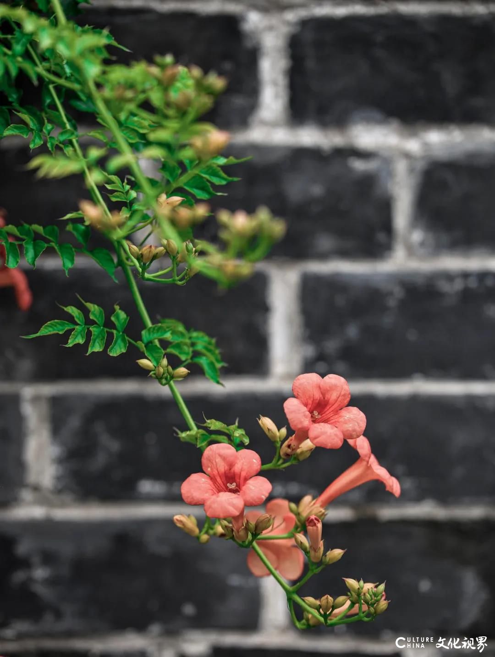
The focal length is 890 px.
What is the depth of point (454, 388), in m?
0.99
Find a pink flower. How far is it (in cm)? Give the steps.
Position in the image: (227, 481)
Edge pixels: (181, 493), (264, 477)
Span in the image = √((264 - 181)² + (493 - 477)²) = 85 px
Actual span ≈ 5.7 cm
Depth = focal length × actual span / span in the image = 890 × 5.7 / 85 = 59.7 cm
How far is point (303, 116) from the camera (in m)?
0.97
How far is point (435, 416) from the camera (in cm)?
99.2
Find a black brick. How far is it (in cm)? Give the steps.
Position in the image: (318, 198)
Edge pixels: (230, 172), (390, 222)
Span in the image = √((390 - 230)² + (222 - 172)²) = 168 px
Actual span ≈ 18.4 cm
Depth = focal length × actual span / span in the image = 890 × 18.4 / 168 = 97.5 cm
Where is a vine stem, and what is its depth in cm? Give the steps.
Position in the image: (147, 325)
Edge pixels: (116, 243), (192, 429)
Span in the image = √((192 - 116)² + (429 - 243)²) = 201 px
Actual span ≈ 14.3 cm
Depth = focal length × actual span / span in the image = 890 × 14.3 / 201 = 63.3 cm
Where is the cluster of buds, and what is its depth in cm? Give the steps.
Position in the image: (163, 370)
Edge pixels: (136, 362), (186, 375)
Span in the image = √((186 - 136)² + (375 - 362)²) = 52 px
Actual span ≈ 3.6 cm
Depth = focal length × actual span / span in the image = 890 × 3.6 / 52 = 61.6 cm
